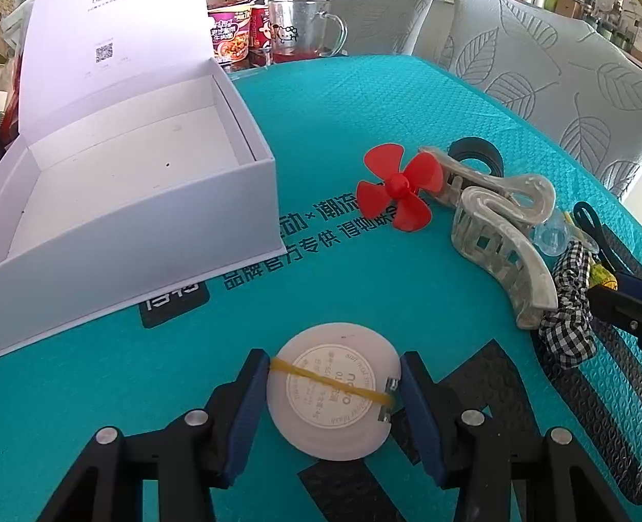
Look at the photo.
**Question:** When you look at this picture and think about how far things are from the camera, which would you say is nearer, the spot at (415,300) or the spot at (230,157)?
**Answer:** the spot at (415,300)

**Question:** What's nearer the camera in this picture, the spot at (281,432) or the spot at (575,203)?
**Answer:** the spot at (281,432)

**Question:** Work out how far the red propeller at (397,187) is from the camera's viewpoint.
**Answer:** 0.168 meters

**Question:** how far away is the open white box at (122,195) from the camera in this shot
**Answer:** 0.194 meters

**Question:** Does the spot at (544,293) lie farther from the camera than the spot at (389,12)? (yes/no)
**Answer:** no

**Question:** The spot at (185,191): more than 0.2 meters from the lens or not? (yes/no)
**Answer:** no

